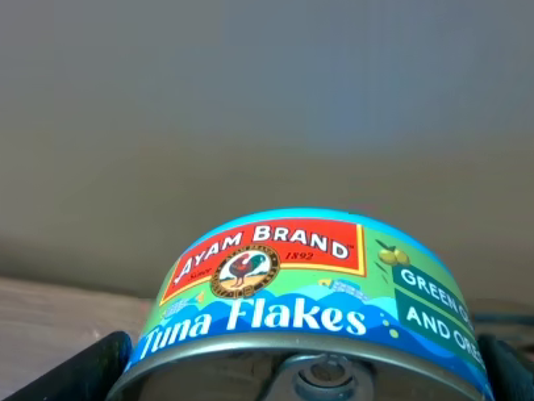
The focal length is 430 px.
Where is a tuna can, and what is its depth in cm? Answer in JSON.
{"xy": [308, 338], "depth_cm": 6.6}
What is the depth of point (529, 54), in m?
0.154
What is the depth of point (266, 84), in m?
0.191
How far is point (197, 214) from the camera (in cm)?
26.0
